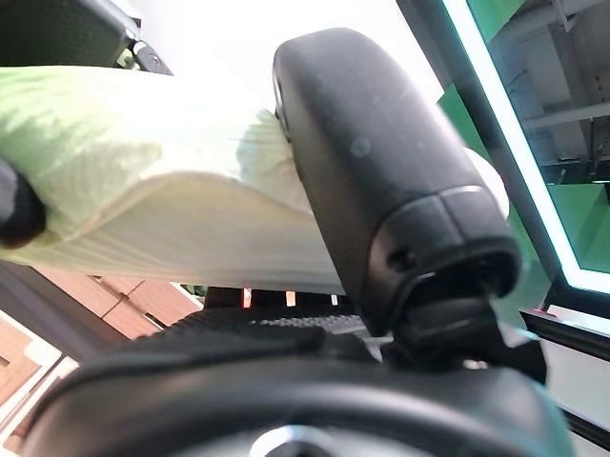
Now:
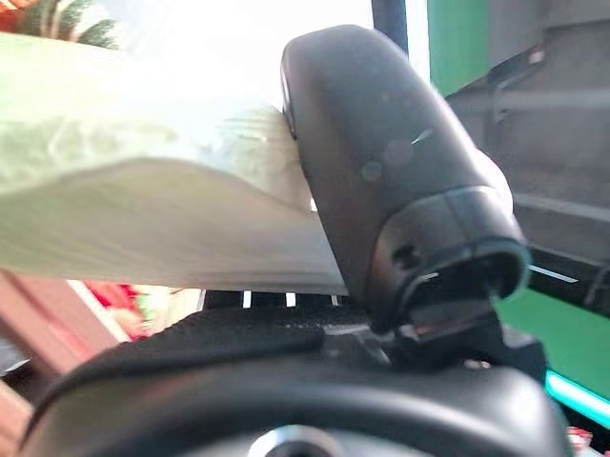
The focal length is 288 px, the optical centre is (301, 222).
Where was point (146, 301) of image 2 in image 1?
hidden
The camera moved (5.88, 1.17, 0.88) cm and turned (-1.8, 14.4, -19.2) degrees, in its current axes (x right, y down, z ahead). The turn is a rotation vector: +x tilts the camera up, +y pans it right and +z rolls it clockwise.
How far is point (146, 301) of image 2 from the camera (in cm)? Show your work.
Match in image 1: hidden, so can't triangulate
Depth ~ 68.0 cm
